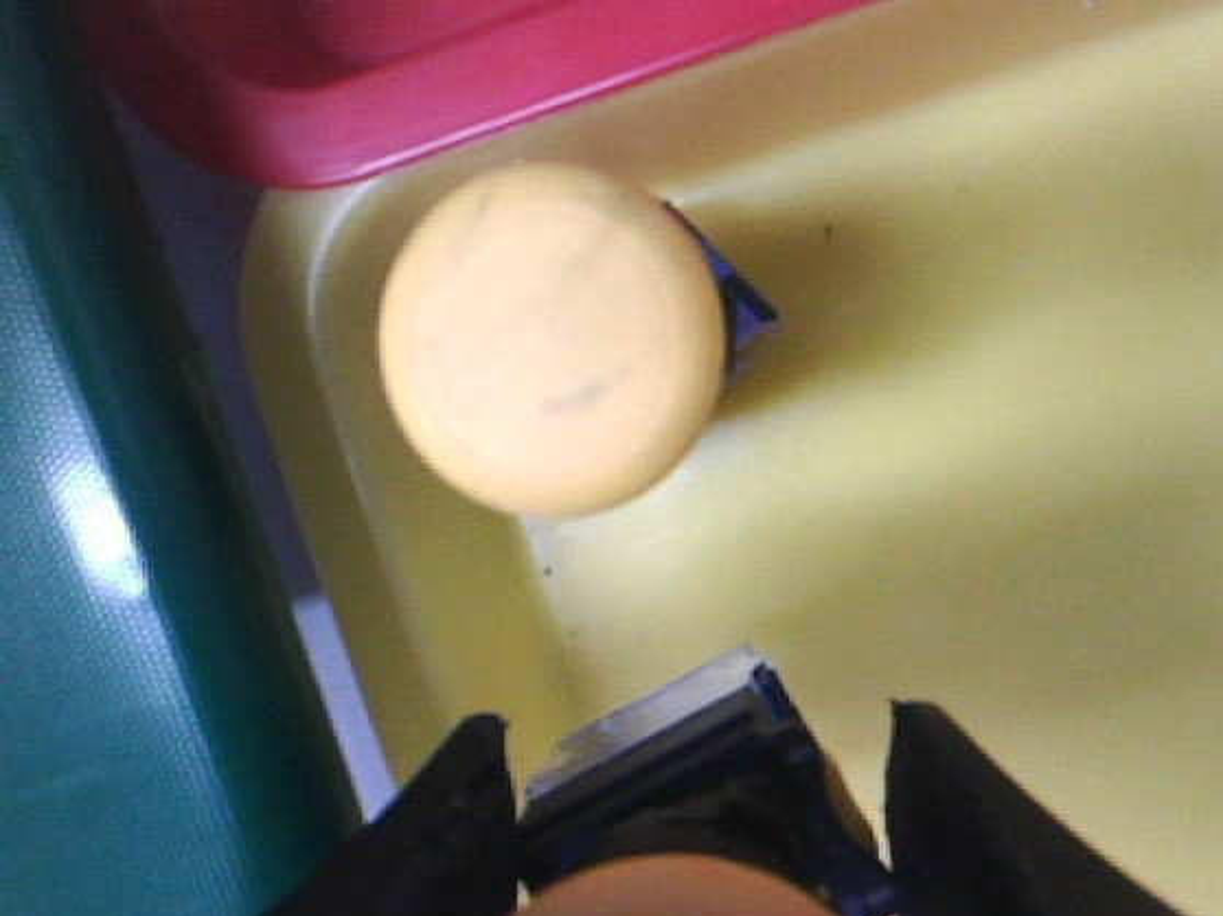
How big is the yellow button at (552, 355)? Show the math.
Physical size ≈ 3.7 cm
Edge pixels: (552, 165), (552, 513)
Size in pixels = 513 - 165 = 348 px
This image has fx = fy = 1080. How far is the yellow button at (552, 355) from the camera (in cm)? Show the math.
Depth = focal length × physical size / size in pixels = 1080 × 3.7 / 348 = 11.5 cm
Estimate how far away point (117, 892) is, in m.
0.137
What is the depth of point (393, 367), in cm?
11.7
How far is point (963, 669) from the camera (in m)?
0.193
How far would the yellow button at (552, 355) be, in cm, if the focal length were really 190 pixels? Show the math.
Depth = focal length × physical size / size in pixels = 190 × 3.7 / 348 = 2.0 cm
